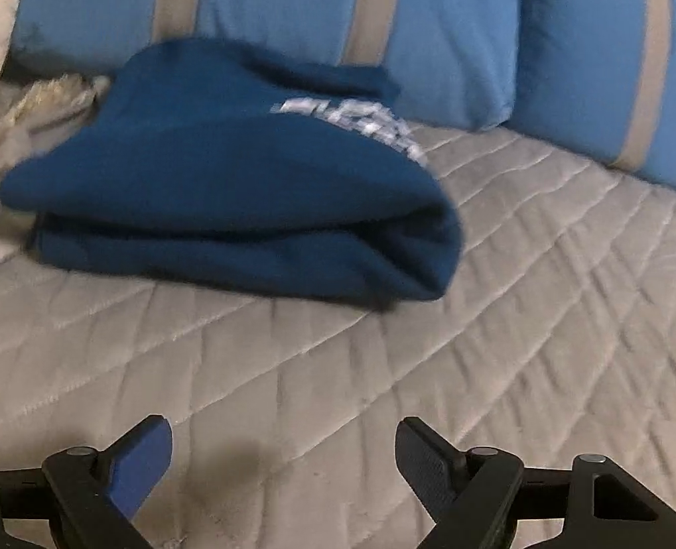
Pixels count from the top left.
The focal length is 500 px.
Need to know the nearer one: pixel (244,378) or pixel (481,288). Tell me briefly.

pixel (244,378)

Need to know the nearer one: pixel (578,28) or the folded navy garment seen at (242,202). Tell me briefly.

the folded navy garment seen at (242,202)

Need to know the nearer one: the grey quilted bed cover seen at (521,349) or pixel (456,444). Tell me briefly.

pixel (456,444)

Need to know the nearer one: pixel (371,362) or pixel (621,164). Tell me briefly.

pixel (371,362)

I need the actual distance from the grey quilted bed cover seen at (521,349) to the folded navy garment seen at (242,202), not the on-screen one. Roughly is fine. Tell me briefly.

~7 inches

How far does pixel (459,119) lie from the point of view of this shot? Roughly is fine. Tell me briefly.

About 21 inches.

